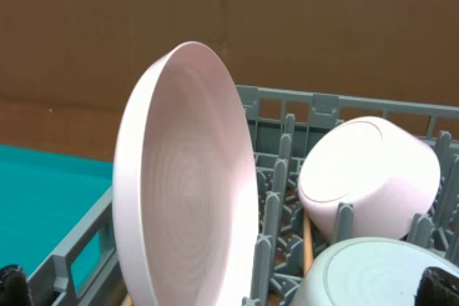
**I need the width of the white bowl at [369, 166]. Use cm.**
approx. 10.4 centimetres

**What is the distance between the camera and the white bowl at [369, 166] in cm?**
approx. 30.5 centimetres

